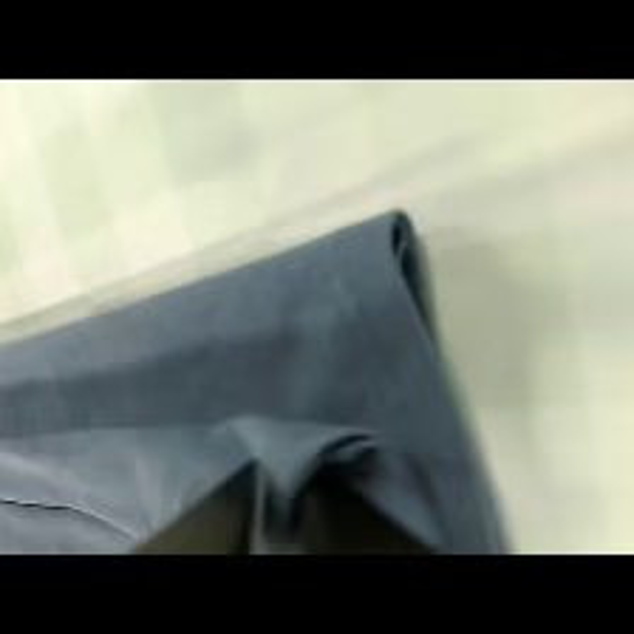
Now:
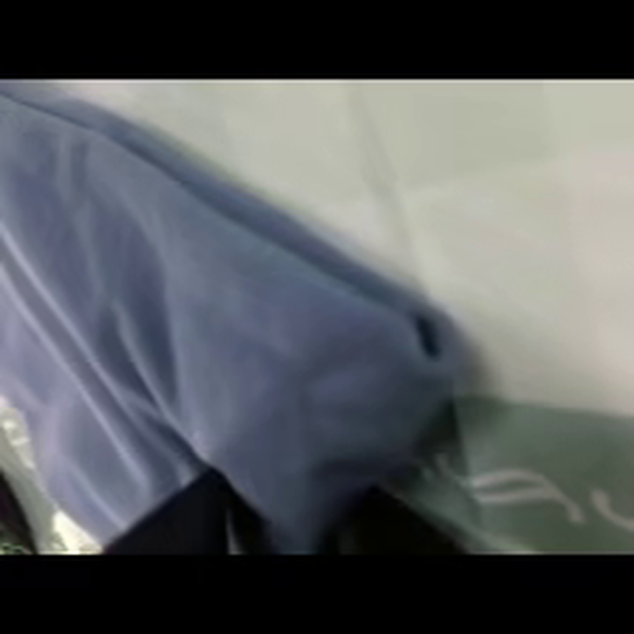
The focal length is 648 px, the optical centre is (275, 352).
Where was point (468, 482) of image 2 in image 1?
out of view
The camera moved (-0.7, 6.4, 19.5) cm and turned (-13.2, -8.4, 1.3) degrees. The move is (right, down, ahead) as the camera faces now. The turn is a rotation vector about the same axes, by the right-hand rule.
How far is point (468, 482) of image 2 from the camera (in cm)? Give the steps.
In image 1: out of view, so can't triangulate
Estimated depth ≈ 12.6 cm
